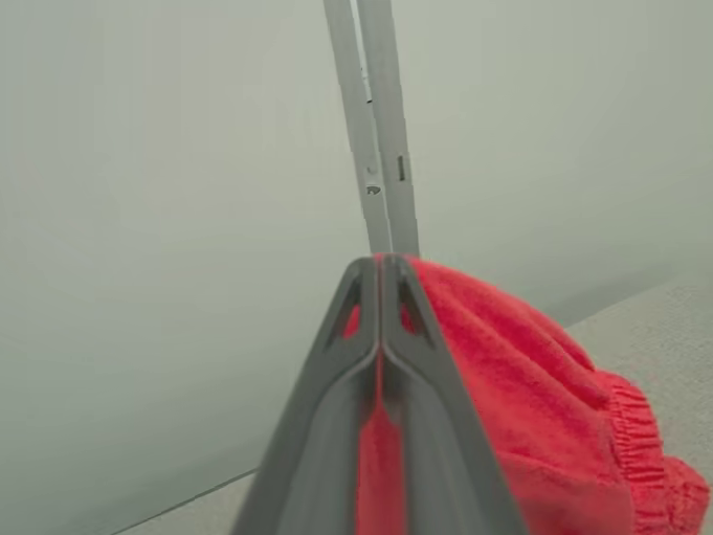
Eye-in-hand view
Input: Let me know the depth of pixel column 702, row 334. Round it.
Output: 52 cm
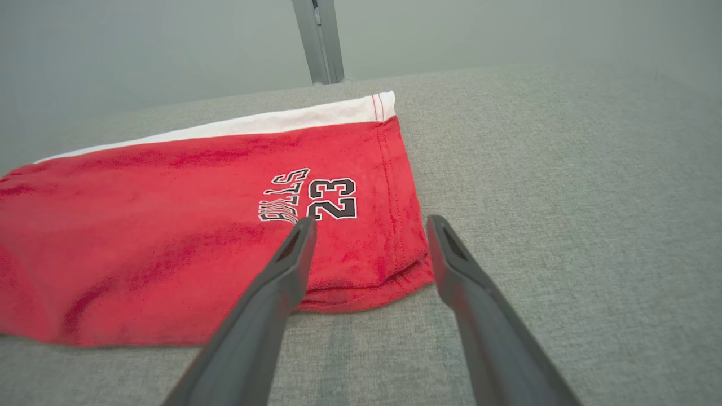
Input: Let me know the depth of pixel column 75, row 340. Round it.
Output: 14 cm
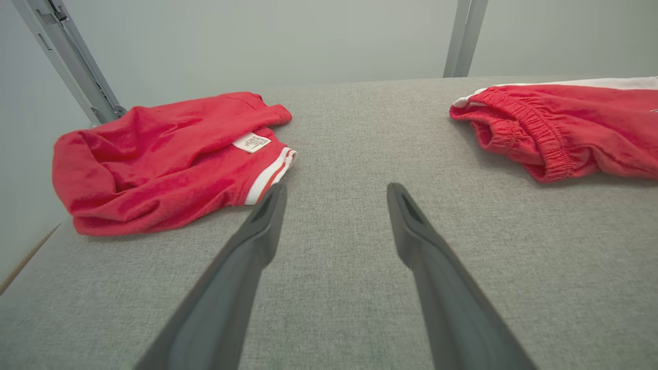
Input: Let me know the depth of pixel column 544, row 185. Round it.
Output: 21 cm
